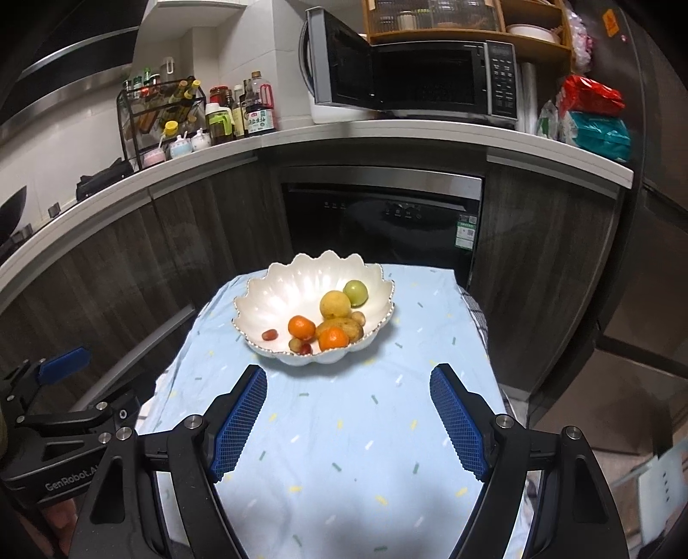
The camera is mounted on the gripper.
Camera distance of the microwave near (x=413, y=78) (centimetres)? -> 57.1
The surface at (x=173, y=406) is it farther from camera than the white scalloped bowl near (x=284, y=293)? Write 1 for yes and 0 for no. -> 0
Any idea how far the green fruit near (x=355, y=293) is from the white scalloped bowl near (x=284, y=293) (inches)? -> 5.9
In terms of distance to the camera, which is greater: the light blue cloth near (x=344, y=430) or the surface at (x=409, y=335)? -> surface at (x=409, y=335)
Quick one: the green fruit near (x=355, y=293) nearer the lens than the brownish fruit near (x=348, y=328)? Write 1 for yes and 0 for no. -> 0
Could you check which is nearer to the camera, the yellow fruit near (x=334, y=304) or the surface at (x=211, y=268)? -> yellow fruit near (x=334, y=304)
